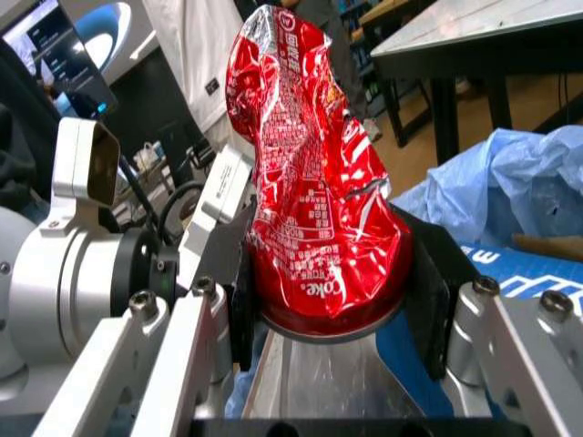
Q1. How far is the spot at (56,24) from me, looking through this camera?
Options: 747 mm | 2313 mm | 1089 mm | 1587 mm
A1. 1587 mm

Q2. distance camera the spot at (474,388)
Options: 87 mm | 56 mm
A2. 87 mm

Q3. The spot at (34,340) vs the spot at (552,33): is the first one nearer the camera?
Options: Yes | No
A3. Yes

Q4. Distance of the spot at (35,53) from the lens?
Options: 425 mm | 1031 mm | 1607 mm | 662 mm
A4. 1607 mm

